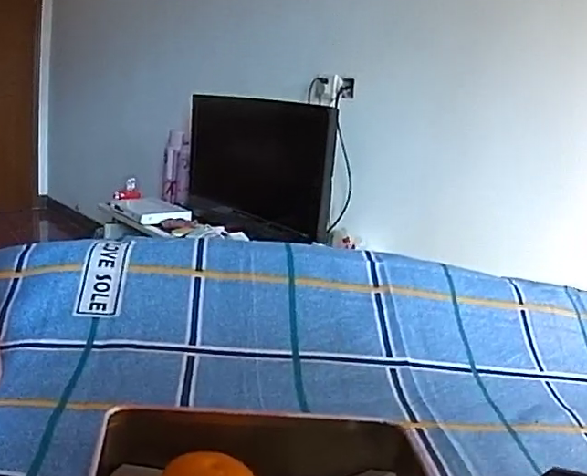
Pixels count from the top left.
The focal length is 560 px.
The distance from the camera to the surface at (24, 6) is 379.6 cm.
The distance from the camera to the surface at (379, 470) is 27.6 cm.
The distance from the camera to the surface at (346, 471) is 27.7 cm.
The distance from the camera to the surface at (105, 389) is 33.9 cm.
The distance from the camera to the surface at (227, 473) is 22.3 cm.
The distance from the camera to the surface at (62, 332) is 39.6 cm.
